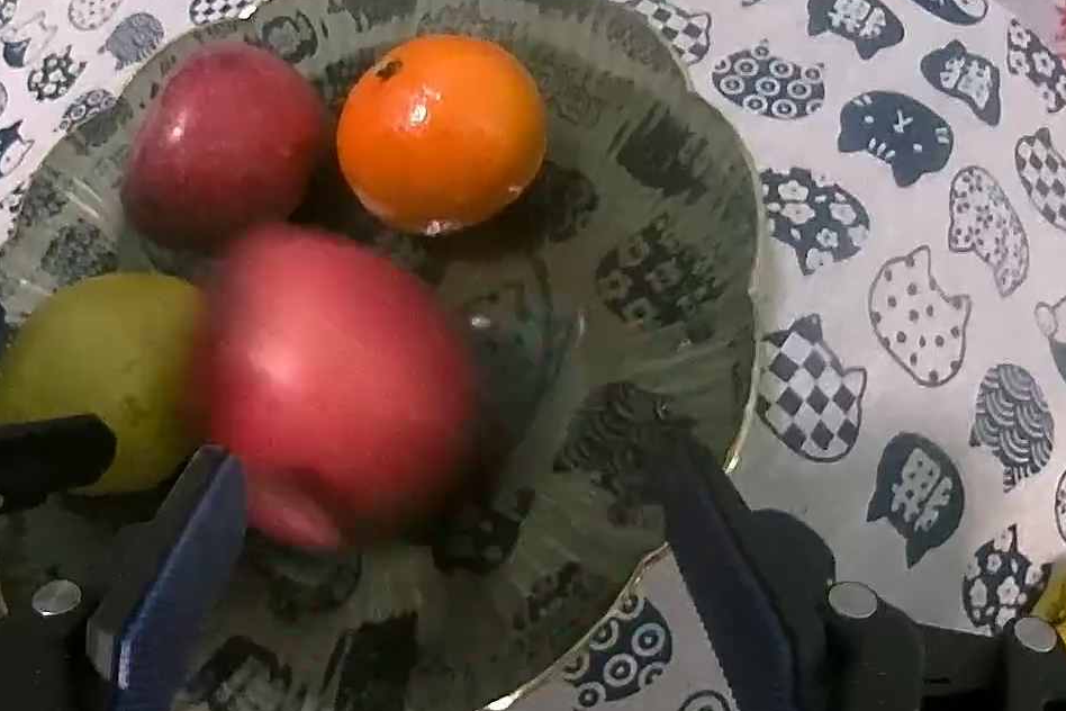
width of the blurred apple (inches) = 2.7
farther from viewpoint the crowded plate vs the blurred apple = crowded plate
